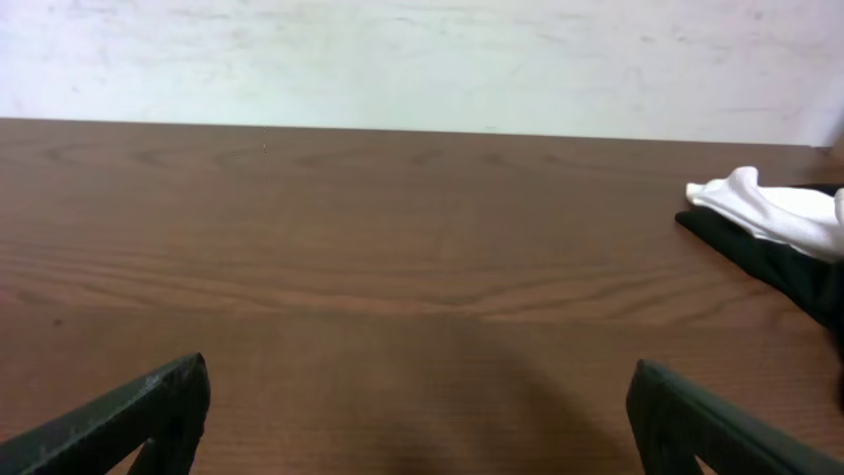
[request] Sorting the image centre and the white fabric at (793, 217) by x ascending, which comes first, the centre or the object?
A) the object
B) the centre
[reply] B)
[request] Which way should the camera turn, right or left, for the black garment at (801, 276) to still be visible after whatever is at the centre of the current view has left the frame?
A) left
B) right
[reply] B)
